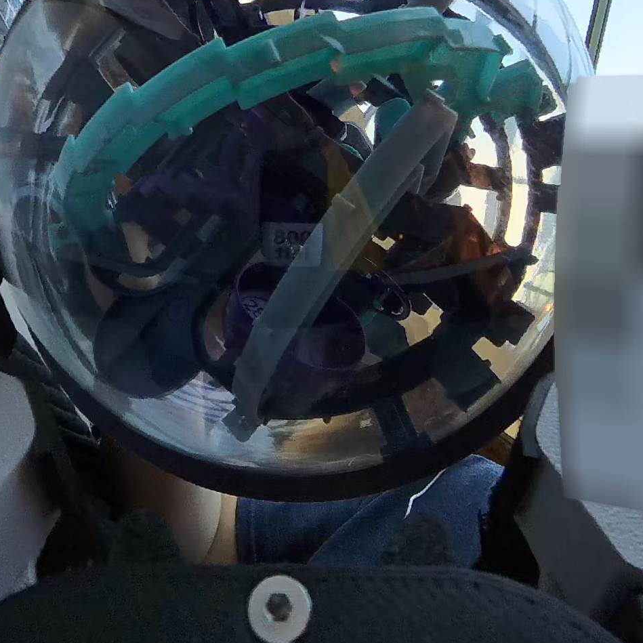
### As seen in the photo, which lies farther from the camera: pixel x=457, y=415 or the maze ball near x=279, y=171?
Seen from the camera, of pixel x=457, y=415 and the maze ball near x=279, y=171 the further one is pixel x=457, y=415.

### Estimate the depth separation of pixel x=503, y=456 relative to pixel x=549, y=18. No need to be exact.
The distance from the camera to pixel x=503, y=456 exceeds that to pixel x=549, y=18 by 65 centimetres.

### Which is nearer to the camera, would you say: pixel x=185, y=389 or pixel x=1, y=385?
Between pixel x=185, y=389 and pixel x=1, y=385, the one that comes first in depth is pixel x=1, y=385.

### Pixel x=66, y=276 is it farther from camera than pixel x=581, y=583? Yes or no?
yes

